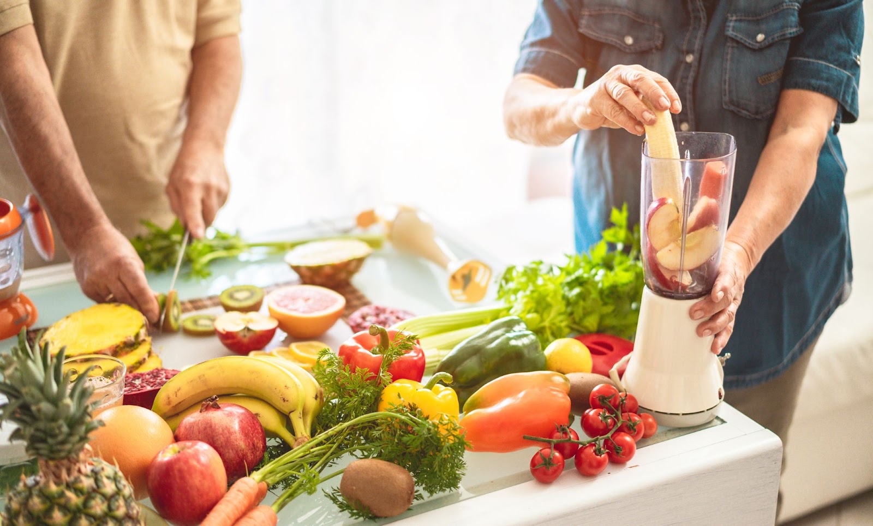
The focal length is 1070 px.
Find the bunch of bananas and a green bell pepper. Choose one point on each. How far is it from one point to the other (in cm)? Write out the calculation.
Bunch of bananas: at (250, 392), depth ≈ 116.2 cm
Green bell pepper: at (492, 356), depth ≈ 123.7 cm
Gap in the image plane ≈ 26.9 cm
Depth gap = 123.7 − 116.2 = 7.5 cm
Total distance = √(gap in the image plane² + depth gap²) = √(26.9² + 7.5²) = 27.9 cm
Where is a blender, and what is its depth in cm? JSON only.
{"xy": [681, 279], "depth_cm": 113.5}
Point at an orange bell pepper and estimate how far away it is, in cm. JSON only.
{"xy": [516, 411], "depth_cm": 113.2}
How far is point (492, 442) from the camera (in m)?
1.132
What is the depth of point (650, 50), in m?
1.451
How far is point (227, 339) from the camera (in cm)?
135.8
